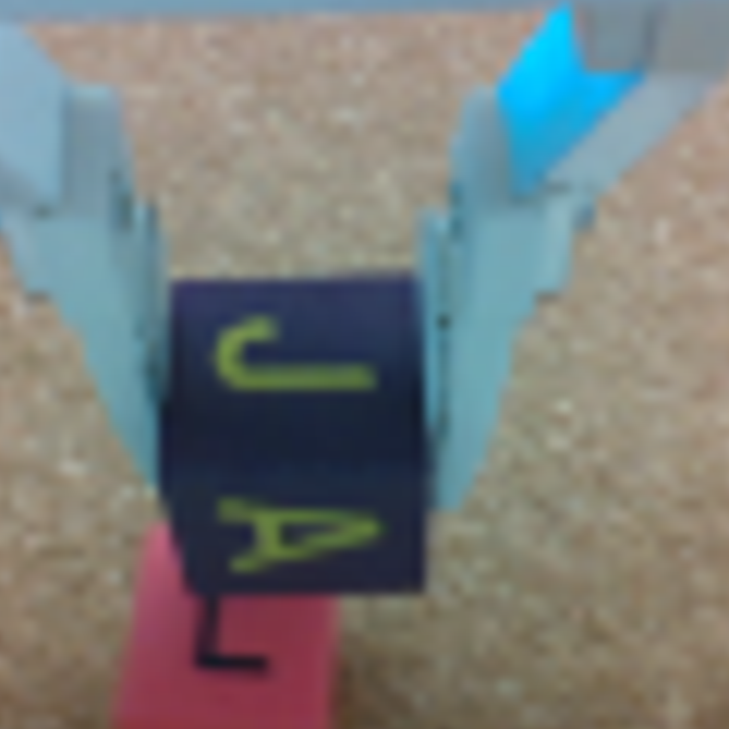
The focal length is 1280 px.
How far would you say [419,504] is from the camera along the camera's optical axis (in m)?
0.182

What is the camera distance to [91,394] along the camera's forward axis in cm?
28.2

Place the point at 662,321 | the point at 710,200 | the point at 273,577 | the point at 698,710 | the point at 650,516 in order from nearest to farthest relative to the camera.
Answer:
the point at 273,577
the point at 698,710
the point at 650,516
the point at 662,321
the point at 710,200

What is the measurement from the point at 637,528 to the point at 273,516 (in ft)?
0.345

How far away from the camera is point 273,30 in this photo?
36.3 cm

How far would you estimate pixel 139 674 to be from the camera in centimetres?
20.4

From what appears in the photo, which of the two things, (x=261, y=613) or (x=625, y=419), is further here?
(x=625, y=419)

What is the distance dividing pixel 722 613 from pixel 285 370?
11.9cm

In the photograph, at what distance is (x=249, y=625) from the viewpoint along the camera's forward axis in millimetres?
210

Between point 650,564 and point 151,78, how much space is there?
188 millimetres

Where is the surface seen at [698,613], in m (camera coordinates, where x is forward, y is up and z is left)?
(0.252, -0.049, -0.066)

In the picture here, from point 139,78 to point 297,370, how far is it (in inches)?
7.63

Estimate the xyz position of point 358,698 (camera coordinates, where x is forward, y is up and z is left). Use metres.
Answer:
(0.239, -0.063, 0.001)

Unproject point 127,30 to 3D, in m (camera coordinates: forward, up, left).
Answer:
(0.362, 0.093, 0.066)

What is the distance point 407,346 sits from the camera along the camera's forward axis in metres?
0.181

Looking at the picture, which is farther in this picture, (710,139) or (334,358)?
(710,139)

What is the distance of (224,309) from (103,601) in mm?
91

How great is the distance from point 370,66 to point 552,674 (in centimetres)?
18.3

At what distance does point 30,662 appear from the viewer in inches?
9.52

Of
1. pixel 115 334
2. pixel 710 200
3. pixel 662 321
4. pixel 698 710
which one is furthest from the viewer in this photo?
pixel 710 200

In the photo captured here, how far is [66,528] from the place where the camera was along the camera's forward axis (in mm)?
261

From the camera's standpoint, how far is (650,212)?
0.322 m
